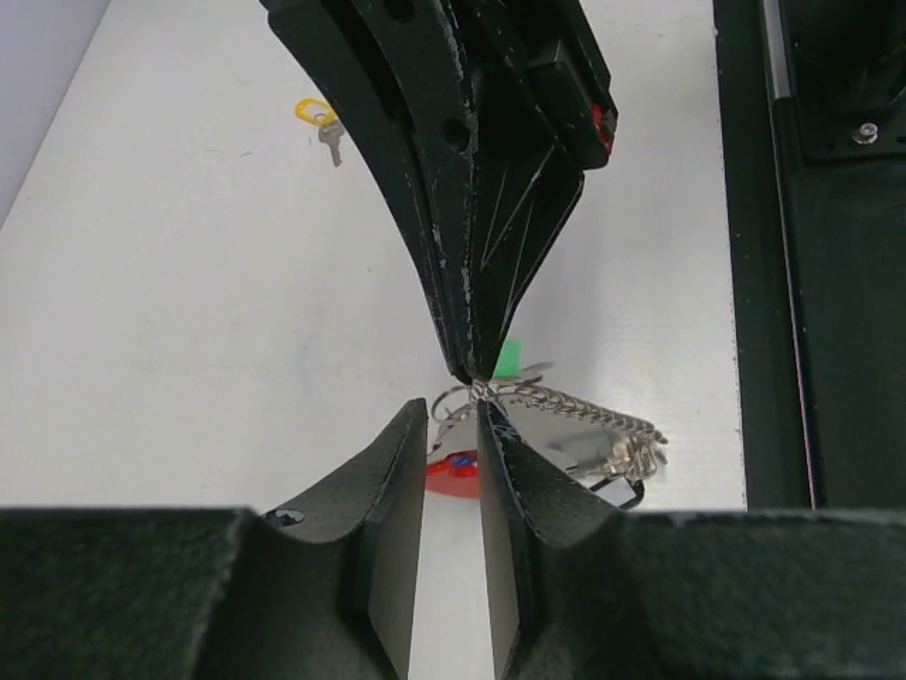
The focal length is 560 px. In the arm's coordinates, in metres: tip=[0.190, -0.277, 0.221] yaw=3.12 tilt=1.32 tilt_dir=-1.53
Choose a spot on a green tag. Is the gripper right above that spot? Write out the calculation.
Green tag: at (511, 367)
Going straight down, the gripper lands at: (544, 517)
Error right in the image ~ -0.015 m
Error up in the image ~ 0.099 m
Image right, in the arm's axes = (cos(yaw), sin(yaw)) = (cos(3.12), sin(3.12)) = (-1.000, 0.022)
Image up, in the arm's axes = (-sin(yaw), cos(yaw)) = (-0.022, -1.000)
Move = error right * image right + error up * image up = -0.015 * (-1.000, 0.022) + 0.099 * (-0.022, -1.000) = (0.013, -0.099) m
New position = tip + move = (0.190, -0.277) + (0.013, -0.099) = (0.203, -0.376) m
Distance to move = sqrt(0.013**2 + (-0.099)**2) = 0.100 m
Lined up (within 0.02 m)? 0.100 >= 0.02, so no
